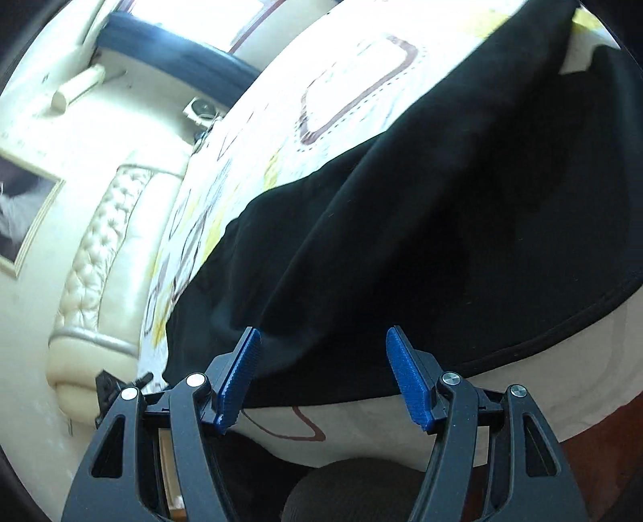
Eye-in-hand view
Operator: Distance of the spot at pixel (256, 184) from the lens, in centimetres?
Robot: approximately 33.1 centimeters
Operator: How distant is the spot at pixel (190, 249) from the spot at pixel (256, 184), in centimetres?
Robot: approximately 30.7 centimeters
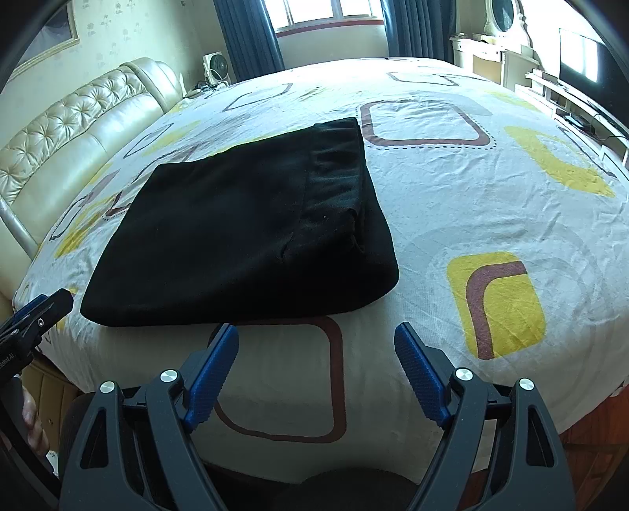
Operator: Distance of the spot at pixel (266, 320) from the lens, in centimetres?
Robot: approximately 15.6 centimeters
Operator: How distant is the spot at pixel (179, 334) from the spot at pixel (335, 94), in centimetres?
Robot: approximately 58.9 centimeters
